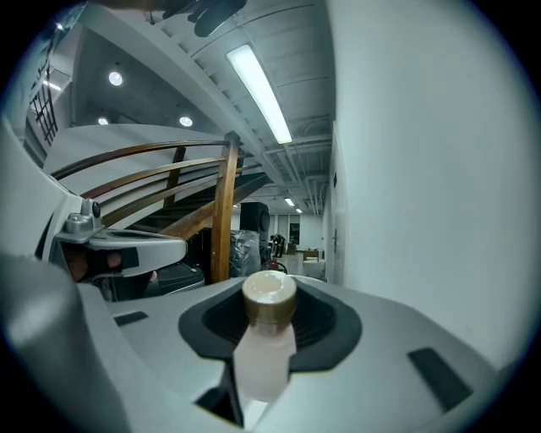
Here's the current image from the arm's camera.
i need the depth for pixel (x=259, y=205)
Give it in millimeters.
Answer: About 2382 millimeters from the camera.
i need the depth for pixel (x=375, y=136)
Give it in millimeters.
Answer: About 310 millimeters from the camera.
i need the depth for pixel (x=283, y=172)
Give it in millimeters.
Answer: About 2661 millimeters from the camera.
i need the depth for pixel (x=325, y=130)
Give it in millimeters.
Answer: About 1393 millimeters from the camera.
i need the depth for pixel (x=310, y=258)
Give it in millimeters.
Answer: About 3942 millimeters from the camera.
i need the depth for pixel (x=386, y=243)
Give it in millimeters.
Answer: About 301 millimeters from the camera.
